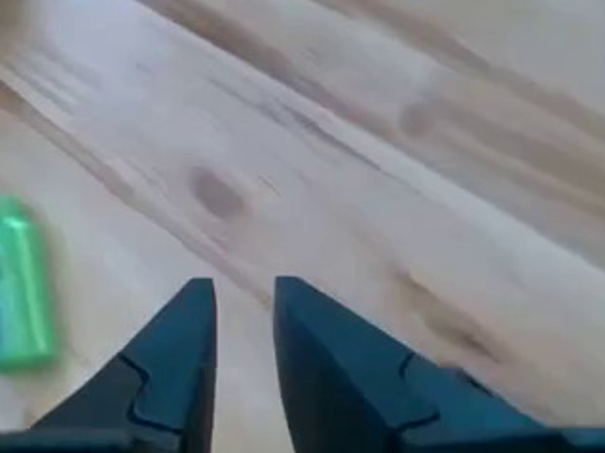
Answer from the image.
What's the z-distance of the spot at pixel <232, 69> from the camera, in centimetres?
About 31.8 cm.
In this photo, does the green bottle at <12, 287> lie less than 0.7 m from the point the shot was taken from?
Yes.
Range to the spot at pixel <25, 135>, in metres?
About 0.354 m.
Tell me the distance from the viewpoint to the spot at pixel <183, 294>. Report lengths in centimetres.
About 9.3 cm.
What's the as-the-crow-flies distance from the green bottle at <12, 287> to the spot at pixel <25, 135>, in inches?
About 4.0 in.
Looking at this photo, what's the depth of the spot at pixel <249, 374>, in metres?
About 0.287 m.
